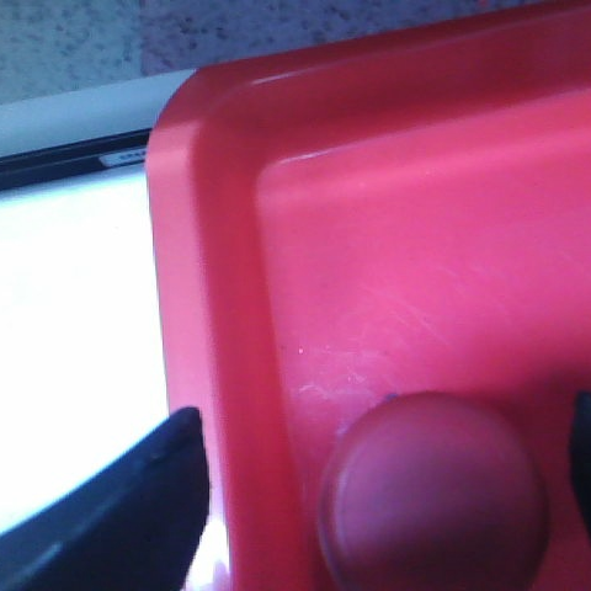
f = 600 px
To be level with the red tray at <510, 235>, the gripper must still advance 85 mm.
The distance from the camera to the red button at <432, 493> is 97 mm.
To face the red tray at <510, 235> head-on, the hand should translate 36 mm to the right and 18 mm up.
